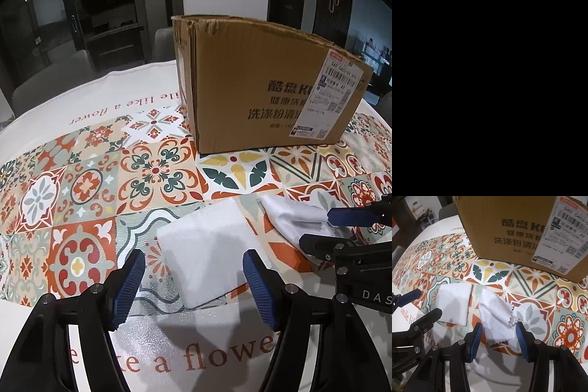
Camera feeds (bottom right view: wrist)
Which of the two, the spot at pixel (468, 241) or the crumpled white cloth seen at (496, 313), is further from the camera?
the spot at pixel (468, 241)
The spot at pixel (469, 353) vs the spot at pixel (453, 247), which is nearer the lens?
the spot at pixel (469, 353)
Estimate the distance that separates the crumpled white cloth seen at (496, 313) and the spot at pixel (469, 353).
72 millimeters
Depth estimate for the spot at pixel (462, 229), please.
286 millimeters
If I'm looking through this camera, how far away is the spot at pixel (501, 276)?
168 millimeters
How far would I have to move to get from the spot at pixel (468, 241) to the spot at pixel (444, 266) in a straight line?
100 millimeters
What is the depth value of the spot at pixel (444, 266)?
215 millimeters
